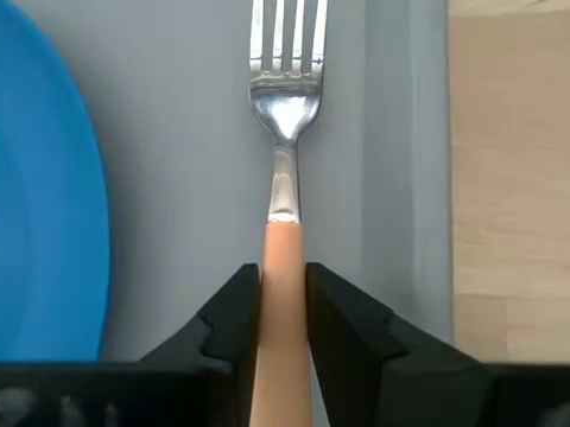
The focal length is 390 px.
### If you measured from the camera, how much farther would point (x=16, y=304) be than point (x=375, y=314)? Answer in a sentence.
Along the optical axis, point (x=16, y=304) is offset behind point (x=375, y=314) by 5.7 centimetres.

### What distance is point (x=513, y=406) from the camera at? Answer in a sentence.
Looking through the camera, point (x=513, y=406) is about 3.8 centimetres away.

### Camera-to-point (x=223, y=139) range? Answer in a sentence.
The distance between the camera and point (x=223, y=139) comes out to 14.0 centimetres.

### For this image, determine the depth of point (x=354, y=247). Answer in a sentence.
The estimated depth of point (x=354, y=247) from the camera is 12.7 centimetres.

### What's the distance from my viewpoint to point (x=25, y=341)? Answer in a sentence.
The z-distance from the camera to point (x=25, y=341) is 12.8 centimetres.

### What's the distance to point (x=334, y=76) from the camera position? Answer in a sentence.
Point (x=334, y=76) appears at a camera distance of 13.8 centimetres.

